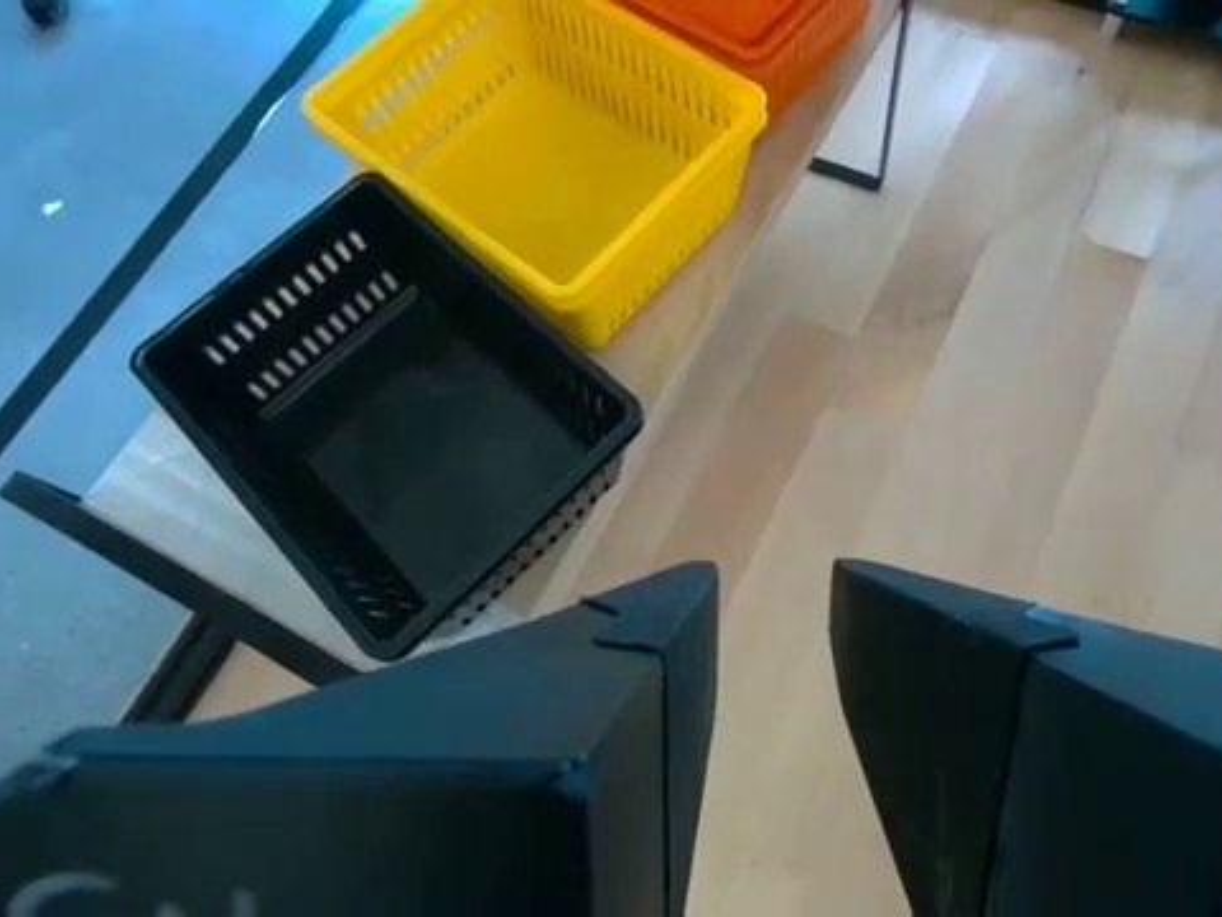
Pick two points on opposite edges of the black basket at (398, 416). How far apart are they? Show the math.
Actual span ~ 11.6 cm
Opposite edges: (257, 522), (522, 303)
Span in the image = sqrt((522 - 257)**2 + (522 - 303)**2) = 344 px
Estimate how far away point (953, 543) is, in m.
0.45
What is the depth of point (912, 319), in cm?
50.5
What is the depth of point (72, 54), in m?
1.85
